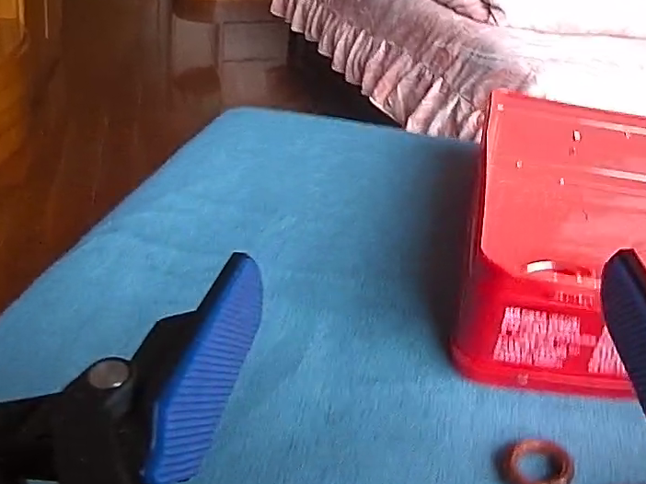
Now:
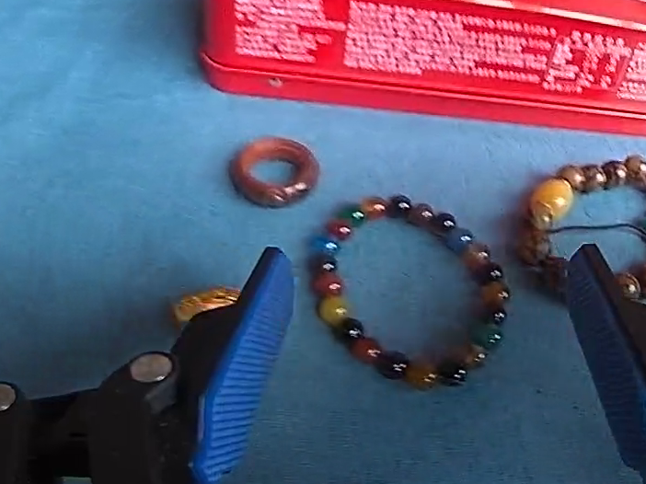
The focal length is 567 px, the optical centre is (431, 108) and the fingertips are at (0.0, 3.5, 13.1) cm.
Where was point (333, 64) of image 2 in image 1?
[578, 370]
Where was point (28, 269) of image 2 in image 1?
out of view
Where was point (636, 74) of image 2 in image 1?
out of view
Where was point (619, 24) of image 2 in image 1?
out of view
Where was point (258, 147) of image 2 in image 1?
[522, 446]
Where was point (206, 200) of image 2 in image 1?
out of view
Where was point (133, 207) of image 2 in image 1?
out of view
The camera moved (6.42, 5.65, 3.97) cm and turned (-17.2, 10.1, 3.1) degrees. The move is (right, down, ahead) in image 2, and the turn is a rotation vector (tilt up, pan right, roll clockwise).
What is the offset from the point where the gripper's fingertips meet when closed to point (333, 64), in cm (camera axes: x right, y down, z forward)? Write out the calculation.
Match in image 1: (578, 370)
Lens distortion: too large to triangulate
Depth ≈ 21.9 cm
Right of the camera = (x − centre x) × depth / focal length = (333 − 431) × 21.9 / 567 = -3.8 cm
Down from the camera = (y − centre y) × depth / focal length = (64 − 108) × 21.9 / 567 = -1.7 cm
From the fingertips = (right, down, depth) − fingertips = (-3.8, -1.7, 21.9) − (0.0, 3.5, 13.1) = (-3.8, -5.2, 8.8) cm
Would the fingertips close on that exact spot? no
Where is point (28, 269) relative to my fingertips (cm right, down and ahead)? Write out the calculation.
Match in image 1: out of view, so can't triangulate
Depth ≈ 13.6 cm
Right of the camera ≈ -12.3 cm
Down from the camera ≈ 4.9 cm
From the fingertips = (right, down, depth) − fingertips = (-12.3, 4.9, 13.6) − (0.0, 3.5, 13.1) = (-12.3, 1.4, 0.5) cm
Would the fingertips close on that exact spot? no
